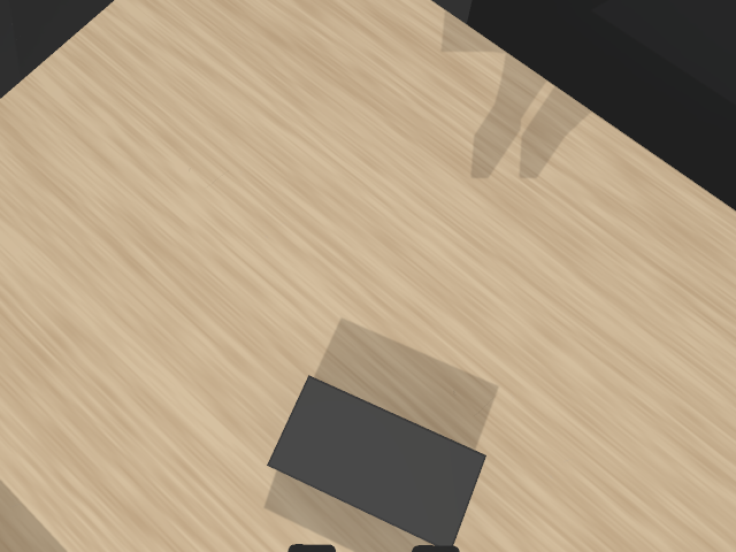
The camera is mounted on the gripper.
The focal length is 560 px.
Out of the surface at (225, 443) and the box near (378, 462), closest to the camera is the box near (378, 462).
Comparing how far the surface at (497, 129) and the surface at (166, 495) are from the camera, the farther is the surface at (497, 129).
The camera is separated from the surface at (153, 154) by 271 mm.
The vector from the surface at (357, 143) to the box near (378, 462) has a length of 148 mm.
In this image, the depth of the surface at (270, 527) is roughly 227 mm.
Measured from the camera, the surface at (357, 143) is 271 mm away.
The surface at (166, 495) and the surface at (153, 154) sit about 155 mm from each other.
